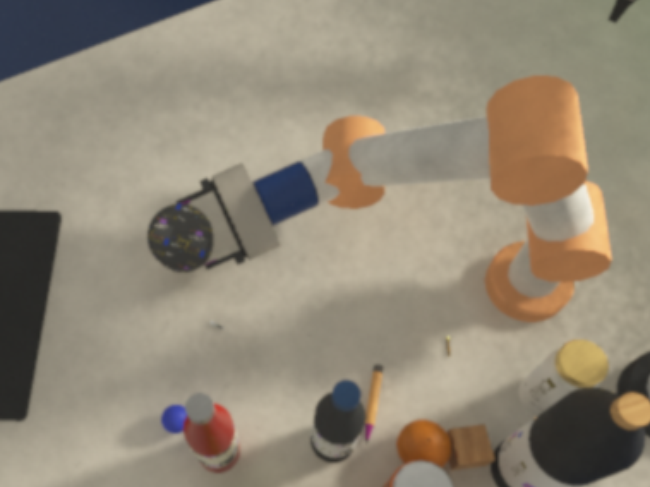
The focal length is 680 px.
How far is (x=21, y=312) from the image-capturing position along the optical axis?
960 mm

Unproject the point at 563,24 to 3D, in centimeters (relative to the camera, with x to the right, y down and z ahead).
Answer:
(41.8, -38.5, 129.4)

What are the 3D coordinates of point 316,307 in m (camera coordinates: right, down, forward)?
(-0.014, 0.096, 1.004)

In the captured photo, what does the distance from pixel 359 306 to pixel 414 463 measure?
286 millimetres

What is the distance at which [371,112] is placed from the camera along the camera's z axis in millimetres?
1183

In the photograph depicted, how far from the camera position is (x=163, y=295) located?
999 mm

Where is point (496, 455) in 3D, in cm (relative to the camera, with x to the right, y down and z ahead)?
(22.0, 27.5, 88.9)

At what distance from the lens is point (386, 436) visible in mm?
918

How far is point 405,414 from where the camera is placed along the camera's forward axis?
3.066 ft

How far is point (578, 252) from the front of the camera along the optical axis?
2.766 ft

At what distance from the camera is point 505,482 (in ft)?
2.839

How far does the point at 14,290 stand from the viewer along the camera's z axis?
38.44 inches

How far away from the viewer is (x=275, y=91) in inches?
47.09
